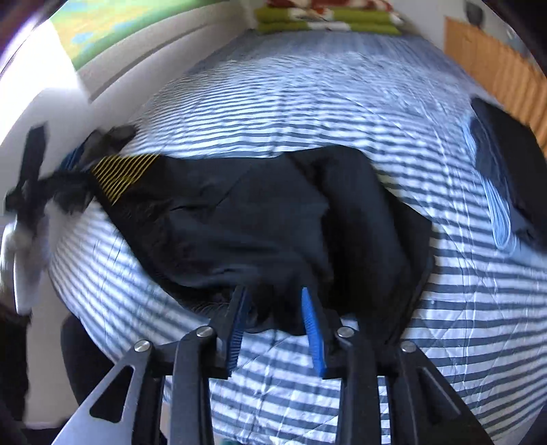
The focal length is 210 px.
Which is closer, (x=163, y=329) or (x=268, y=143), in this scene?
(x=163, y=329)

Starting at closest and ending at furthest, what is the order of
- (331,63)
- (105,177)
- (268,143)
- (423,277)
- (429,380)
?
(429,380)
(423,277)
(105,177)
(268,143)
(331,63)

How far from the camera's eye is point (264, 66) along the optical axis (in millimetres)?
505

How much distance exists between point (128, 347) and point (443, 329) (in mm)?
422

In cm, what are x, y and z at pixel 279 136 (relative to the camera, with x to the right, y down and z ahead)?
(1.0, -17.1, 32.9)

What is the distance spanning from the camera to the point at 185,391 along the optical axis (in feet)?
0.15

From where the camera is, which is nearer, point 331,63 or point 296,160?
point 296,160

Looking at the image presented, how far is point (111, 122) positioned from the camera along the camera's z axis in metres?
0.55

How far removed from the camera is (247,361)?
20.1 cm

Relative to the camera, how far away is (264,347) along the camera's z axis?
0.20m

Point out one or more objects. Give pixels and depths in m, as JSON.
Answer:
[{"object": "black garment", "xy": [274, 223], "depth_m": 0.237}]

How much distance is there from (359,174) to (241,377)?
0.912 ft

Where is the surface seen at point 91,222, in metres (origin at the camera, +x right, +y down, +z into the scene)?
(-0.474, -0.041, 0.398)

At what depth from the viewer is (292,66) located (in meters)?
0.47

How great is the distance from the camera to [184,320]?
23.7cm

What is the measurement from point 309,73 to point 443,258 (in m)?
0.52

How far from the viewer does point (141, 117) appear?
0.58 m

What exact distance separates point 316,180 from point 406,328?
0.672 ft
